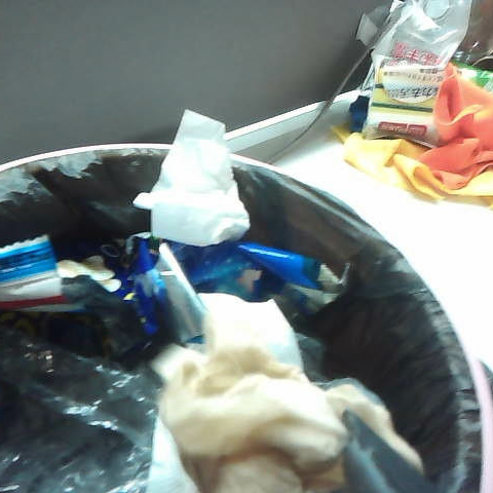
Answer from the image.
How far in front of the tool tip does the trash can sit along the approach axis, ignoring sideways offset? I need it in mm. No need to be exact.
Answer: 96 millimeters.
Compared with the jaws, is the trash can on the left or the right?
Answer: Right.
